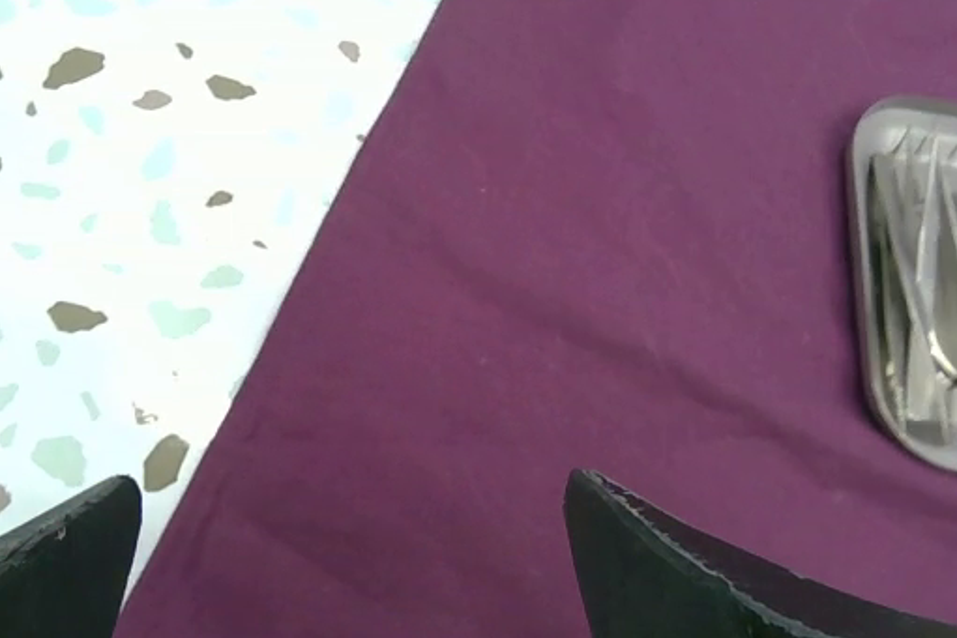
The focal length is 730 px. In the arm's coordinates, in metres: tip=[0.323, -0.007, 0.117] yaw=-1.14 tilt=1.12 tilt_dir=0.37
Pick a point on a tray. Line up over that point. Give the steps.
Tray: at (926, 285)
Going straight down, the gripper lands at: (325, 520)
Offset right in the image ≈ 0.246 m
Offset up in the image ≈ 0.097 m
Image right, in the arm's axes = (cos(yaw), sin(yaw)) = (cos(-1.14), sin(-1.14)) = (0.418, -0.909)
Image up, in the arm's axes = (-sin(yaw), cos(yaw)) = (0.909, 0.418)
Move = offset right · image right + offset up · image up = 0.246 · (0.418, -0.909) + 0.097 · (0.909, 0.418) = (0.191, -0.183) m
New position = tip + move = (0.323, -0.007) + (0.191, -0.183) = (0.514, -0.190) m
Length of the move = √(0.191² + (-0.183)²) = 0.265 m
Already lined up (within 0.02 m)? 0.265 ≥ 0.02, so no
